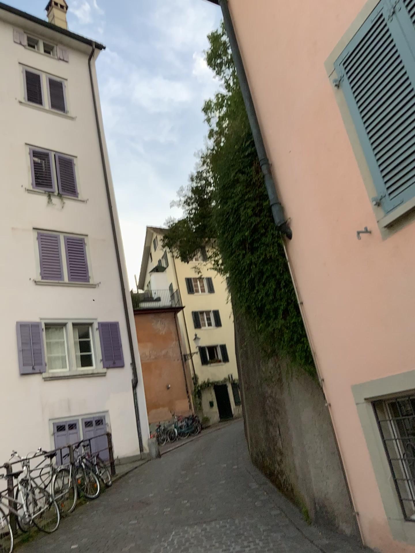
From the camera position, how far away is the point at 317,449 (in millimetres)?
4648

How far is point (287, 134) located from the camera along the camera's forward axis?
470cm

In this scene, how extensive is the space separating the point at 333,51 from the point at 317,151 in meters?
0.82

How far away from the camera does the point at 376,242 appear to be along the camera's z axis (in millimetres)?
3580

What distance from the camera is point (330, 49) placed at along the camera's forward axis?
395cm

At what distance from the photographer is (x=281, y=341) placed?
16.2 feet

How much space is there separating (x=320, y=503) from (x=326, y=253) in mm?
2500

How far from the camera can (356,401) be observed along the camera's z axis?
394cm

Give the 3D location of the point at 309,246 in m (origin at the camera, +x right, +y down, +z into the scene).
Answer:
(0.98, -0.28, 4.50)

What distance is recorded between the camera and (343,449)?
4199mm

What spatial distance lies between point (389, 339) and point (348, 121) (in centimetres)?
177

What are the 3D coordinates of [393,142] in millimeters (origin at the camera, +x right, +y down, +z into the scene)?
(1333, -954, 3342)

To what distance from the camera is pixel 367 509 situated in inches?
155

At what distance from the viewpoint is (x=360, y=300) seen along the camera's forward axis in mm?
3799

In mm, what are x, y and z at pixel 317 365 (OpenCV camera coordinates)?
(1072, 883, 4543)
